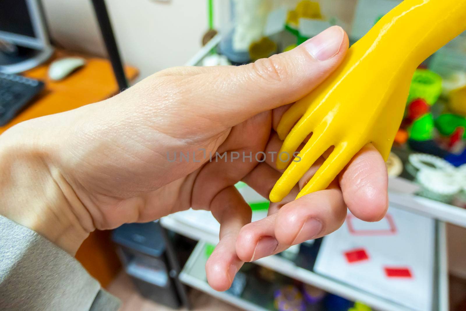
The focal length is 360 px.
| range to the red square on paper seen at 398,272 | 23.6 inches |
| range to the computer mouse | 32.5 inches |
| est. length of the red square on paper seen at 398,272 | 1.8 inches |
